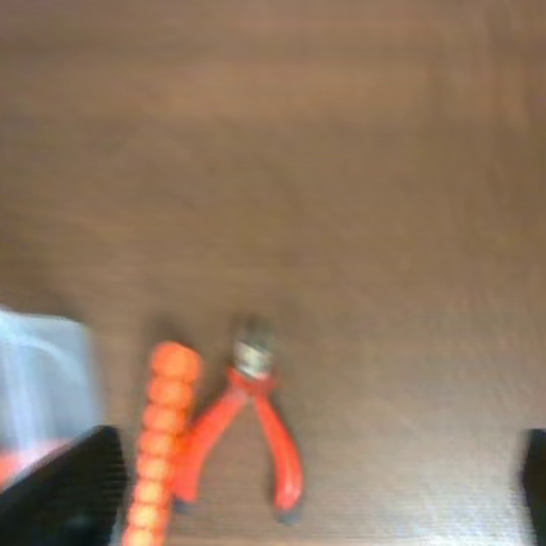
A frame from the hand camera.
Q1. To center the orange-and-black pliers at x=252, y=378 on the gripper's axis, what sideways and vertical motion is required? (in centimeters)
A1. Aligning the claw with the orange-and-black pliers at x=252, y=378 in the gripper's own frame takes 4 cm left and 10 cm down.

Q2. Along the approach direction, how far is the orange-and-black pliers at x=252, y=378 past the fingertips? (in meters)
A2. Close to 0.16 m.

